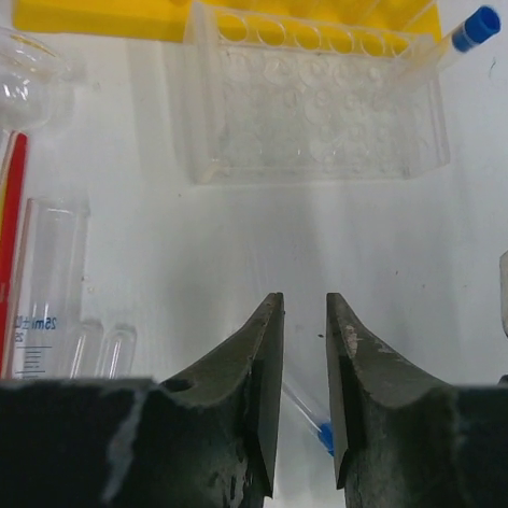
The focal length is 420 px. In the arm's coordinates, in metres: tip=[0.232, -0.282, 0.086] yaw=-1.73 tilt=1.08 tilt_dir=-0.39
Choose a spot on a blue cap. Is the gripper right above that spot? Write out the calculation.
Blue cap: pixel (483, 24)
Going straight down, the gripper lands at: (248, 306)
Gap right in the image: about 0.077 m
Gap up in the image: about 0.119 m
Image right, in the arm's axes = (cos(yaw), sin(yaw)) = (cos(-1.73), sin(-1.73)) = (-0.159, -0.987)
Image up, in the arm's axes = (-sin(yaw), cos(yaw)) = (0.987, -0.159)
Move = gap right * image right + gap up * image up = 0.077 * (-0.159, -0.987) + 0.119 * (0.987, -0.159) = (0.105, -0.095) m
Target = tip + move = (0.232, -0.282) + (0.105, -0.095) = (0.337, -0.377) m
Length of the move = sqrt(0.105^2 + (-0.095)^2) = 0.142 m
Lined up (within 0.02 m)? 0.142 >= 0.02, so no
